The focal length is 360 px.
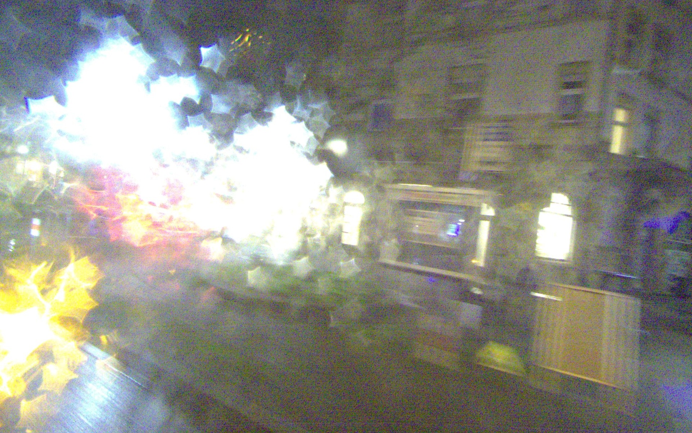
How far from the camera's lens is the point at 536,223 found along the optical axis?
41.4 ft

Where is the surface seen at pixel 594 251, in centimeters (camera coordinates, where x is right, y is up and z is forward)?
(979, -97, 1412)

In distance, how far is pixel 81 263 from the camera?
7.20 metres

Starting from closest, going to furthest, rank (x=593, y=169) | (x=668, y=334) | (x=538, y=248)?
(x=668, y=334)
(x=593, y=169)
(x=538, y=248)

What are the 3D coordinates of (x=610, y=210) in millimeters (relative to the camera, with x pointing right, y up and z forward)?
(10956, 648, 14856)

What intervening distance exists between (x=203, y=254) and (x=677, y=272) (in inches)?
852

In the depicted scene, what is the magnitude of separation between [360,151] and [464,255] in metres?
11.9

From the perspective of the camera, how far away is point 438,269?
15.0ft

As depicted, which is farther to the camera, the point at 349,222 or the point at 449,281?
the point at 349,222

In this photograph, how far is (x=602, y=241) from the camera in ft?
48.3

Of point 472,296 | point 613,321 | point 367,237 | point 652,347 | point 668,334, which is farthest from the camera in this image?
point 367,237

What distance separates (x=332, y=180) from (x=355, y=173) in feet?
3.93

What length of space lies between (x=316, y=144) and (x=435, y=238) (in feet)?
11.4

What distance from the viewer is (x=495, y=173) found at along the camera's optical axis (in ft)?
18.3

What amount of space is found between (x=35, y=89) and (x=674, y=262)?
32397 millimetres

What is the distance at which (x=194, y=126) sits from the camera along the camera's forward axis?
42.7ft

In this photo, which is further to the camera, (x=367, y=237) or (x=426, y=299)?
(x=367, y=237)

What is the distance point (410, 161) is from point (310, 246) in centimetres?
878

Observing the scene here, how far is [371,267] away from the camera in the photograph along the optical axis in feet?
40.2

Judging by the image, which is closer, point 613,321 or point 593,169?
point 613,321

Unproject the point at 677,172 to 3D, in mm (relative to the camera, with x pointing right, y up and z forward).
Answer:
(15325, 2383, 16511)

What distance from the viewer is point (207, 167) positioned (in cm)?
1274

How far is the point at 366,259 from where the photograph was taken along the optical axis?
47.8ft
